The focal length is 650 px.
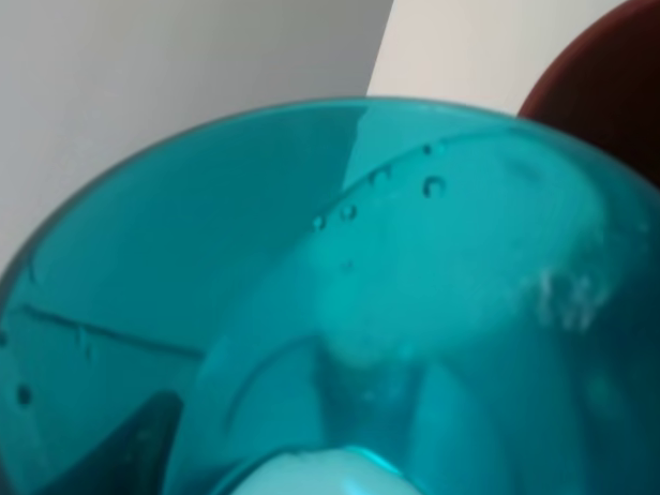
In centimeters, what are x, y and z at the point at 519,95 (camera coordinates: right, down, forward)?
(8.4, -6.7, 29.0)

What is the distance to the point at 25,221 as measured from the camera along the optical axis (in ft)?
1.16

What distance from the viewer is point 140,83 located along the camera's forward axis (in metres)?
0.38

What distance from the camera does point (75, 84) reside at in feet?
1.18

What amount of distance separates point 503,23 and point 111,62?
0.698ft

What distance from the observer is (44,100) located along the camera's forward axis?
34.9 centimetres

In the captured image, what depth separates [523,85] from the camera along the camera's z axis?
29.1 cm

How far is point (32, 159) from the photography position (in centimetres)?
34.9

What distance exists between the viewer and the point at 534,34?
0.967 feet

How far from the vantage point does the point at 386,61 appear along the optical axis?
13.98 inches

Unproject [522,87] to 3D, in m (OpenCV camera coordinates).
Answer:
(0.085, -0.071, 0.291)

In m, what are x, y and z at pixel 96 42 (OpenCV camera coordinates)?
(-0.128, -0.113, 0.361)

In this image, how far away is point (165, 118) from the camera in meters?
0.40
